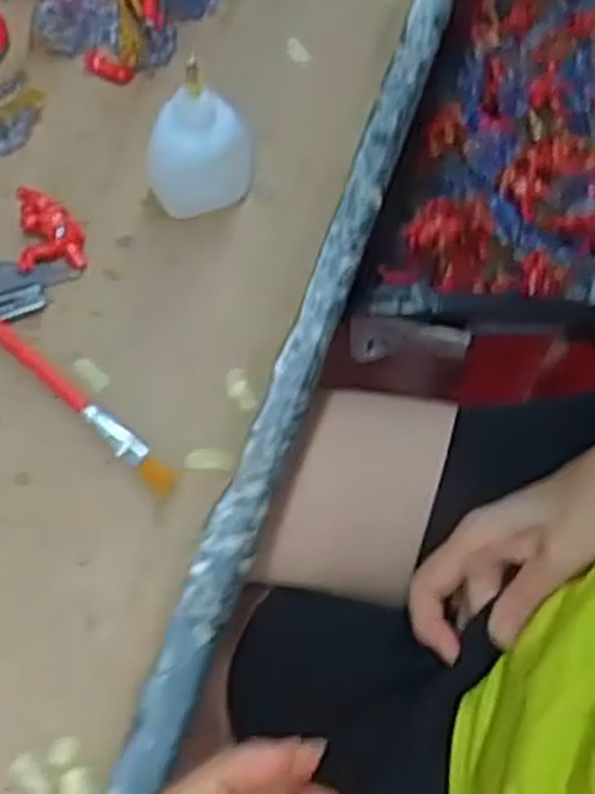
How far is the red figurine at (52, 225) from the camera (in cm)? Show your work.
Opposite edges: (27, 186), (27, 270)
Actual size ~ 3.7 cm
Size in pixels = 270 - 186 = 84 px
Focal length ~ 980 px
Depth = focal length * actual size / size in pixels = 980 * 3.7 / 84 = 43.2 cm
